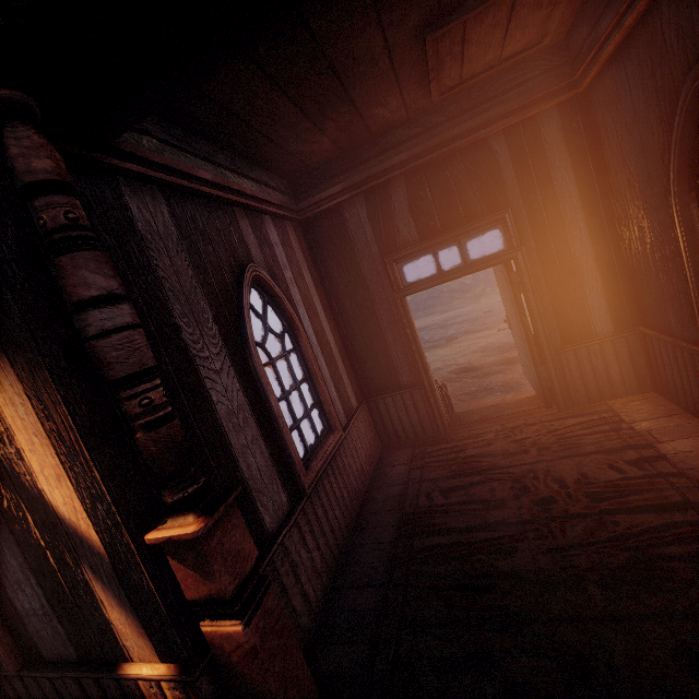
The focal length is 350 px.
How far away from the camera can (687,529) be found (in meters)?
2.54

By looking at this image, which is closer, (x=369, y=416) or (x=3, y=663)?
(x=3, y=663)

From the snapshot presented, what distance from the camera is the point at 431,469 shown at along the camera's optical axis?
14.8 feet

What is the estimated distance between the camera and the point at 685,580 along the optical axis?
7.29ft

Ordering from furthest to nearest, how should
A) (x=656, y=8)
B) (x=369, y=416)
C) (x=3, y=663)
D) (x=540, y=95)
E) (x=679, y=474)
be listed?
(x=369, y=416)
(x=540, y=95)
(x=679, y=474)
(x=656, y=8)
(x=3, y=663)

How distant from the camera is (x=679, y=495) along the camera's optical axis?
2836 mm

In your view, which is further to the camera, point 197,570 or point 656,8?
point 656,8

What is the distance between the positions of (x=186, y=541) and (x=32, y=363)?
1140mm

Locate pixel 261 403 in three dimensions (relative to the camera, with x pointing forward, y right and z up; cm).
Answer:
(315, -79, -49)

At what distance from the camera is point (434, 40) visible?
9.86 feet

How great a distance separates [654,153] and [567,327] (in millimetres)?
2081

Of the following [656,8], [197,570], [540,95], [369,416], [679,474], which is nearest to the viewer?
[197,570]

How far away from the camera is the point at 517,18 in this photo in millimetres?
3145

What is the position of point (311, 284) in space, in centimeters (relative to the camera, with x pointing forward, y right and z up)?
(505, -54, 94)

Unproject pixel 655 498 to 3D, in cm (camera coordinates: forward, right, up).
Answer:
(289, 253, -123)

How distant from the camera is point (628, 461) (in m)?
3.40

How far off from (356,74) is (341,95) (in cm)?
28

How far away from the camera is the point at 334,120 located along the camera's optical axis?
390 cm

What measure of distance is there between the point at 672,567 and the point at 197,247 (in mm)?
4184

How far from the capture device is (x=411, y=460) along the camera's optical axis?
16.2 feet

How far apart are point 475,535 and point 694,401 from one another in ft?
9.07

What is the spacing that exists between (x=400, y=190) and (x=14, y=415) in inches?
181

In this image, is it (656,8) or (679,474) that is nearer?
(656,8)
